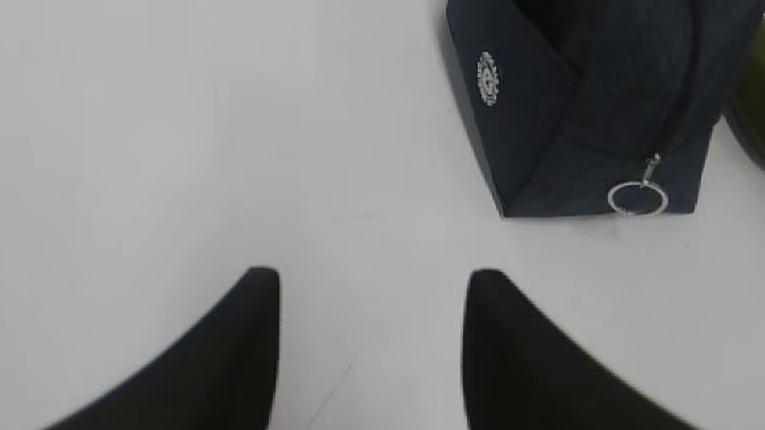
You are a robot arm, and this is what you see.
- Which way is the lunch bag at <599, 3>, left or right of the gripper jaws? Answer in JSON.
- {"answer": "right"}
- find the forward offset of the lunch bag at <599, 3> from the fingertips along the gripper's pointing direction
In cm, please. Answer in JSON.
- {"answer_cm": 21}
